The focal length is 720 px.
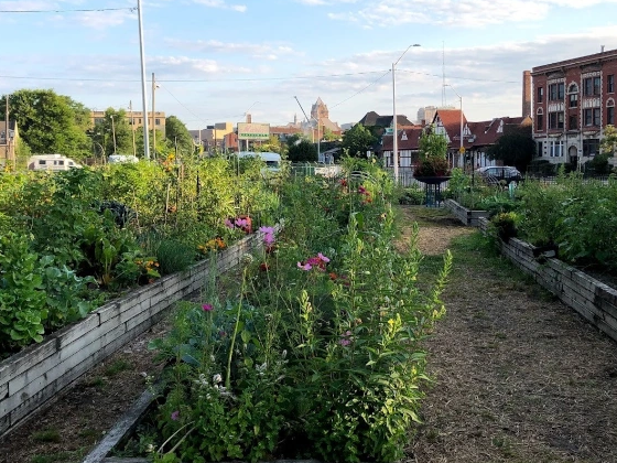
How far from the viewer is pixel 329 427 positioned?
336 centimetres

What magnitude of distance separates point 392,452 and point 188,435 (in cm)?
96

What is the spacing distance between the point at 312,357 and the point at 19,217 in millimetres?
4235

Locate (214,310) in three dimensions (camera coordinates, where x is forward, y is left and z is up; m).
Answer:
(3.90, 0.51, -0.43)

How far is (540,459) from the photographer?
149 inches

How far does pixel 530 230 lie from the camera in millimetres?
9931

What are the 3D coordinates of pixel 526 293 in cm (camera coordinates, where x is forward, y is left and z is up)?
(821, -254, -73)

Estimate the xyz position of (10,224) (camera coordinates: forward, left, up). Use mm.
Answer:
(6624, 2667, 64)

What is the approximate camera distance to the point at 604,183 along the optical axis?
9.75m

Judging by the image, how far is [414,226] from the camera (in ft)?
13.4

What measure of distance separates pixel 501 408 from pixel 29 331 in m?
3.06

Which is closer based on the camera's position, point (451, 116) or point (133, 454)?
point (133, 454)

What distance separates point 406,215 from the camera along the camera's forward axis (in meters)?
19.2

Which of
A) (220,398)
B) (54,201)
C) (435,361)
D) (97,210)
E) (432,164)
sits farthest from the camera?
(432,164)

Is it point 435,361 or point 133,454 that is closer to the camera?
point 133,454

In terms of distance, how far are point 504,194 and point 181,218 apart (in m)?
9.92

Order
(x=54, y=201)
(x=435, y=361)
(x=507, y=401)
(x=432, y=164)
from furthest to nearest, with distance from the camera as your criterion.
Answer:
(x=432, y=164) → (x=54, y=201) → (x=435, y=361) → (x=507, y=401)

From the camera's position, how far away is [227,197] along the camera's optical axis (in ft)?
34.0

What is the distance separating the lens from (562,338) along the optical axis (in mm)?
6203

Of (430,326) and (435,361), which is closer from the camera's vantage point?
(430,326)

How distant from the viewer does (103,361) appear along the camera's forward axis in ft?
18.9

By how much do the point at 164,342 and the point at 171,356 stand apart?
4.9 inches

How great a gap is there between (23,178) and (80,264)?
275cm
